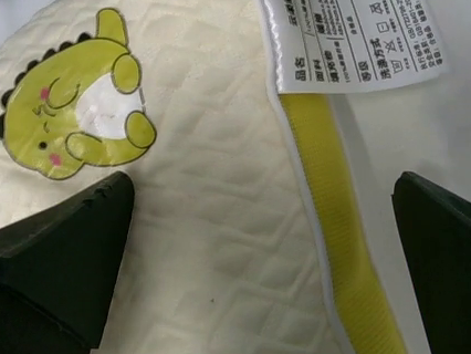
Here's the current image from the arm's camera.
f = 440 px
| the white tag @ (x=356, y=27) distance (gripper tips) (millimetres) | 83 |
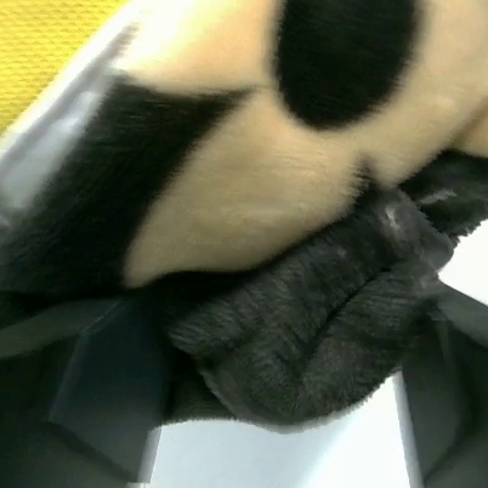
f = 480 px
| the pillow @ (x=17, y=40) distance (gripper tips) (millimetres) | 90 |
